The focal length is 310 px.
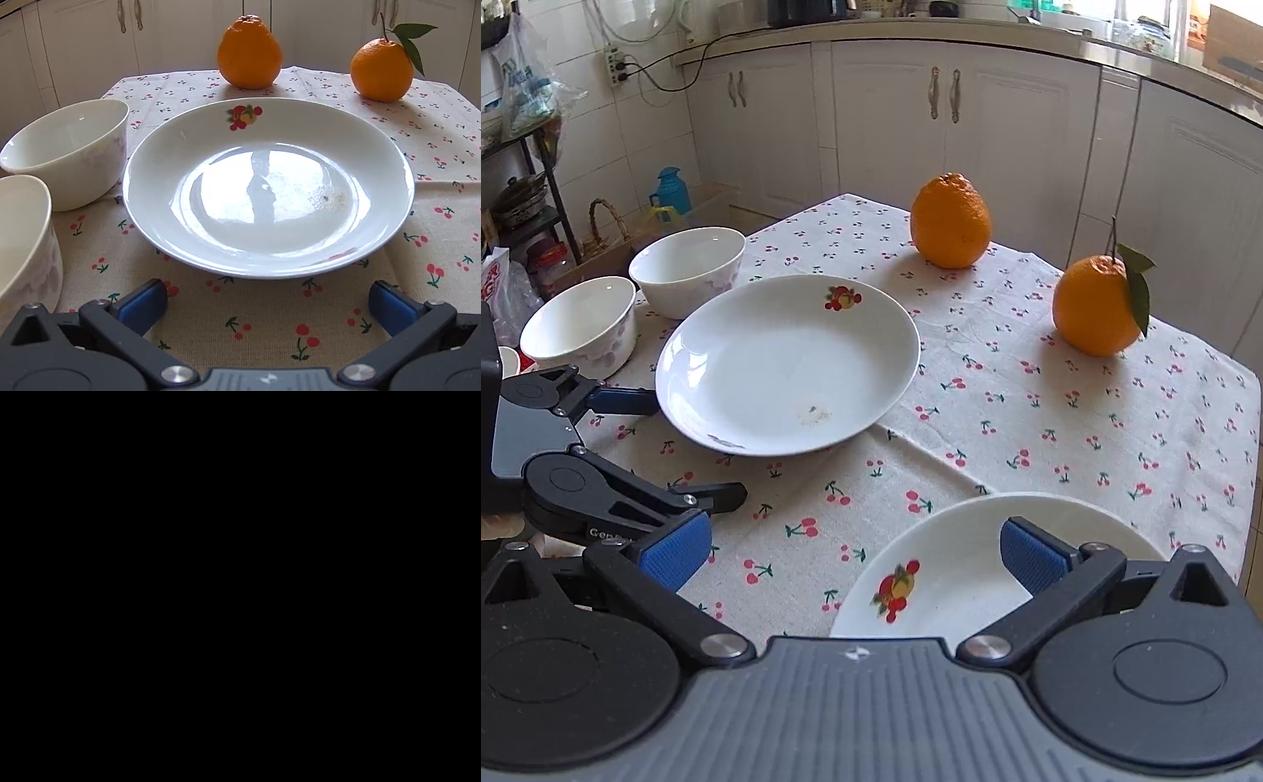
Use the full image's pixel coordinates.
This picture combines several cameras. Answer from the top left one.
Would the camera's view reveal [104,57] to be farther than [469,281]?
Yes

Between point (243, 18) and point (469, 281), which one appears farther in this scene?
point (243, 18)

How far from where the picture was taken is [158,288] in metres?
0.130

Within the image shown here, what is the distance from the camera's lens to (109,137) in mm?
186

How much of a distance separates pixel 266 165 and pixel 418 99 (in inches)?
11.27

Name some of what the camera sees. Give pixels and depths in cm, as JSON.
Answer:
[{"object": "single plate", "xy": [268, 189], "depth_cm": 21.7}]

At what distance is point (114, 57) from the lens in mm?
955

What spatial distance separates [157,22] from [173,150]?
883 millimetres

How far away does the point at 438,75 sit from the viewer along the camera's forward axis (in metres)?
0.941

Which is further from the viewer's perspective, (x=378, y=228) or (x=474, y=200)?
(x=474, y=200)

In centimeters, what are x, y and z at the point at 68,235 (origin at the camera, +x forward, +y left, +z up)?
(19.0, 12.0, -2.6)

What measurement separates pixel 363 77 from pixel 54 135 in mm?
337

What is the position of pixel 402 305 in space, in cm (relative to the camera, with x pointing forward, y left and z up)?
(9.8, -5.9, -4.0)

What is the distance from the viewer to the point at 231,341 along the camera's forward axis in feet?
0.437

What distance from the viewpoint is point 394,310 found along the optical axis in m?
0.103

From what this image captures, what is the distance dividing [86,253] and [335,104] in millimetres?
298

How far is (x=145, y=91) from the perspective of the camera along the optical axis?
392 millimetres

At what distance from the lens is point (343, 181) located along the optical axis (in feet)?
0.700
